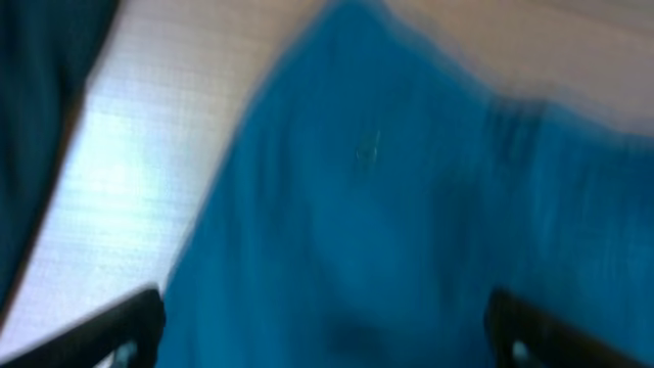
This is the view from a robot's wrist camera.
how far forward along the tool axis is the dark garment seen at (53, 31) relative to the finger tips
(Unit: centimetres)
17.3 centimetres.
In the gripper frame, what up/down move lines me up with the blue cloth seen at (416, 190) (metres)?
In the gripper frame, the vertical correction needed to align with the blue cloth seen at (416, 190) is 0.043 metres down.
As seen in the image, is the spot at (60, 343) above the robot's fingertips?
No.
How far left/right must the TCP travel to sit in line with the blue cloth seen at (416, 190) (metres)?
About 0.068 metres right.
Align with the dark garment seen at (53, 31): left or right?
That's left.
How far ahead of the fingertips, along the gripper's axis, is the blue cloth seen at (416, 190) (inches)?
Roughly 6.1 inches ahead of the tips.
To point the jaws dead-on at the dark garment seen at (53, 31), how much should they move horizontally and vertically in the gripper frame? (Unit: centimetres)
It's 18.5 centimetres left and 6.8 centimetres up in the gripper's frame.
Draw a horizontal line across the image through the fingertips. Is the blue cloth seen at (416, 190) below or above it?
The blue cloth seen at (416, 190) appears above the fingertips in the image.
